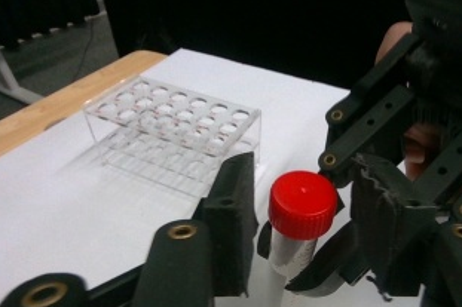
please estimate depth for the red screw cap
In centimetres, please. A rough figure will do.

10 cm.

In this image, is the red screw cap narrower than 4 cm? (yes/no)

Yes.

